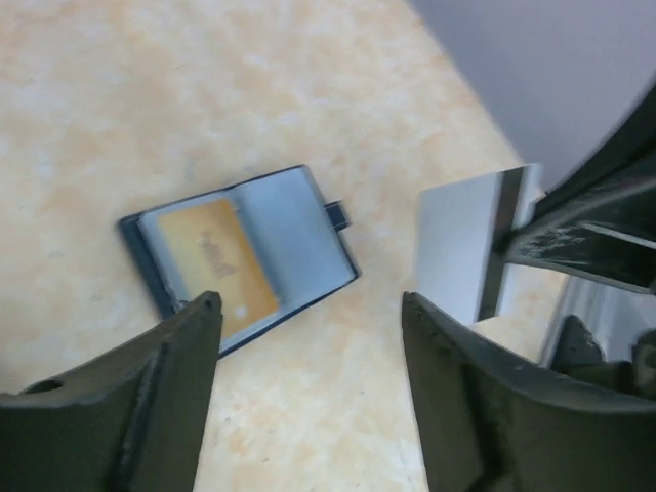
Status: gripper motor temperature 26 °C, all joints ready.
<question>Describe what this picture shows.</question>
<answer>A flat, dark-edged holder with a tan panel and a pale panel lies on a cream patterned surface, while a black gripper at the right holds a white card with a dark stripe.</answer>
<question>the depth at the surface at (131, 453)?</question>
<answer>74 mm</answer>
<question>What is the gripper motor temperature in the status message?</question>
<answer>The gripper motor temperature is 26 °C.</answer>
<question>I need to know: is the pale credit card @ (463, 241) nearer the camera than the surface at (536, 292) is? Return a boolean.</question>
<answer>True</answer>
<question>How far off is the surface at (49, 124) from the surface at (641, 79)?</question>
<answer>640 mm</answer>
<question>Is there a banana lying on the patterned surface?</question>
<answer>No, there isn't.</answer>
